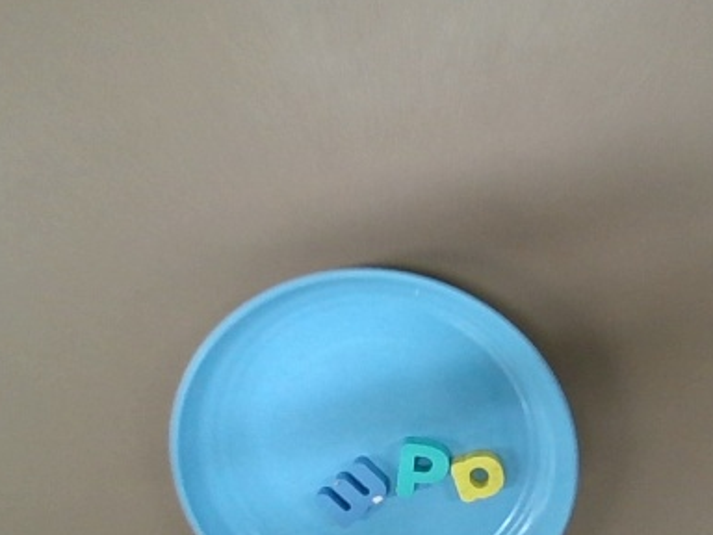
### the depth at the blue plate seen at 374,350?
35.0 centimetres

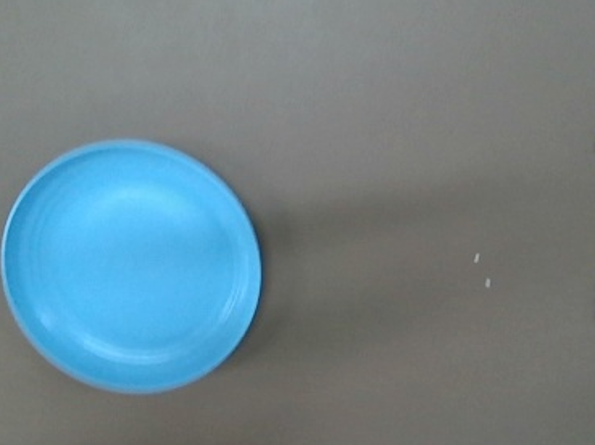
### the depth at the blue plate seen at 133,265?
49.0 centimetres

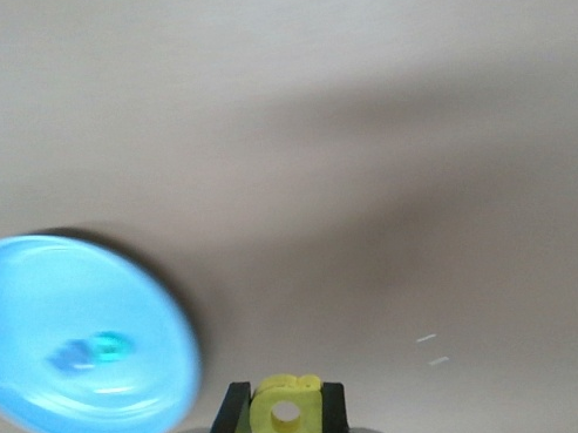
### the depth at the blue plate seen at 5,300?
36.8 centimetres

